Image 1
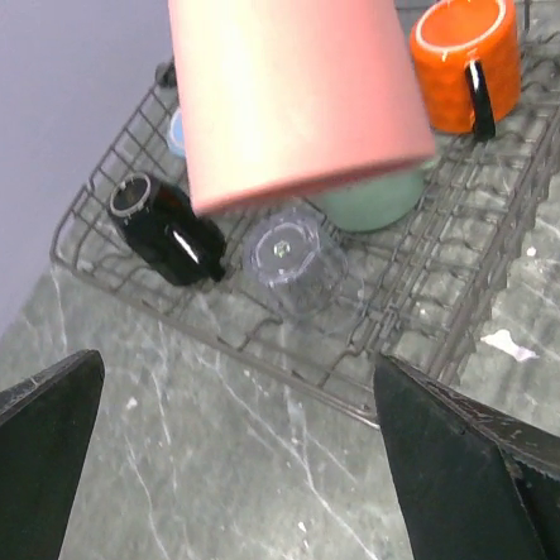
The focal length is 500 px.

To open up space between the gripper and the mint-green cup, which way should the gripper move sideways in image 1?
left

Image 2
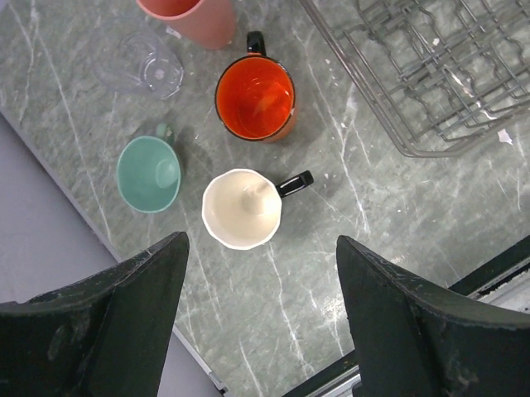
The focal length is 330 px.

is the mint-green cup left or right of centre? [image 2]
left

